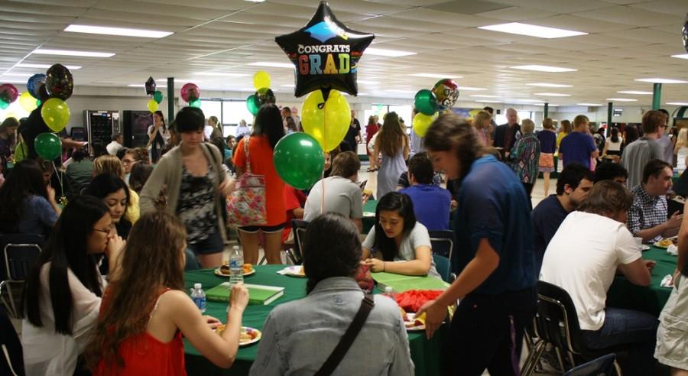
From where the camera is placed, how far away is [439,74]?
43.3 ft

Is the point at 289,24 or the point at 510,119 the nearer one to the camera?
the point at 289,24

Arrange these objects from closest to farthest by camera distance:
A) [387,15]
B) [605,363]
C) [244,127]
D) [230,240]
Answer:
[605,363]
[387,15]
[230,240]
[244,127]

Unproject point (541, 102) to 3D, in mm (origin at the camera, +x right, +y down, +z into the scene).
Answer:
(9727, -4196, 29203)

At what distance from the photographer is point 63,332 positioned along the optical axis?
87.0 inches

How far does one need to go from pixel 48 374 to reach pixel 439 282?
1.80 metres

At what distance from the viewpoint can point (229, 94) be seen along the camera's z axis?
22.0 metres

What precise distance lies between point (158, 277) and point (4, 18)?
5.54 metres

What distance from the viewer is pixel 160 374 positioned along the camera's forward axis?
1860 millimetres

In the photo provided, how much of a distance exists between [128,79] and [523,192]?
14726mm

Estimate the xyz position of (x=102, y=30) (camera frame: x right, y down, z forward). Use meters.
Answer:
(-2.87, -1.88, 7.06)

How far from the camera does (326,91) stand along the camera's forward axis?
402 centimetres

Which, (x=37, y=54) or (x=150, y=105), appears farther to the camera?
(x=150, y=105)

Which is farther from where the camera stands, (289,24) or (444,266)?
(289,24)

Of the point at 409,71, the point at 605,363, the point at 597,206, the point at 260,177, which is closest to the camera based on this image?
the point at 605,363

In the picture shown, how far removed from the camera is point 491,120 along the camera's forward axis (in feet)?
27.9

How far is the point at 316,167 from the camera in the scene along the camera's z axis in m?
3.82

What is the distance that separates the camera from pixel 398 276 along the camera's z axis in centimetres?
311

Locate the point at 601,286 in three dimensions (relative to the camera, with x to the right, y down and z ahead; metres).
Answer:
(1.29, 0.49, 2.98)

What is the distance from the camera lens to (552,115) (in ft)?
111

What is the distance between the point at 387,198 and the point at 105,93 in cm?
1814

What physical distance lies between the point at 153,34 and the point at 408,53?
12.8ft

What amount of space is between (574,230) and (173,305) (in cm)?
212
